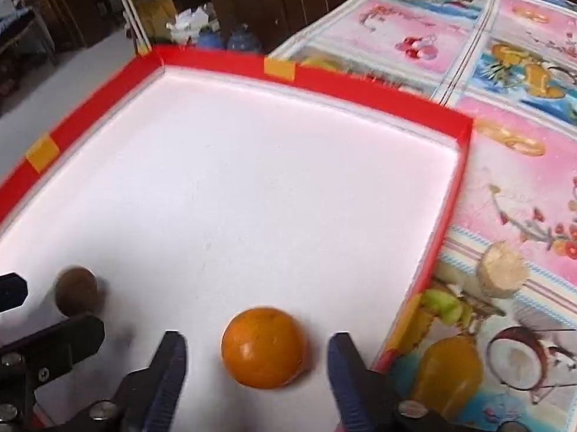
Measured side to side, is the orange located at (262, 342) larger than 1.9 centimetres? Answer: yes
